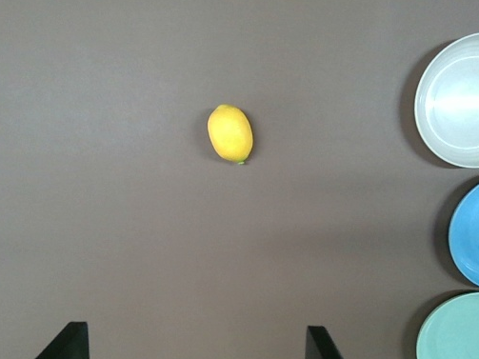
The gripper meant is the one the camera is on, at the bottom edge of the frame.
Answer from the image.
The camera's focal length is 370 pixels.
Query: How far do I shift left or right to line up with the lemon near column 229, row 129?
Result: Right: 2.2 centimetres.
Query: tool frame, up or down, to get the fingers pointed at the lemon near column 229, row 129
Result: Up.
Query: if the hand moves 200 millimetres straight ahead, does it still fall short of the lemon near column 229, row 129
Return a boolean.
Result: True
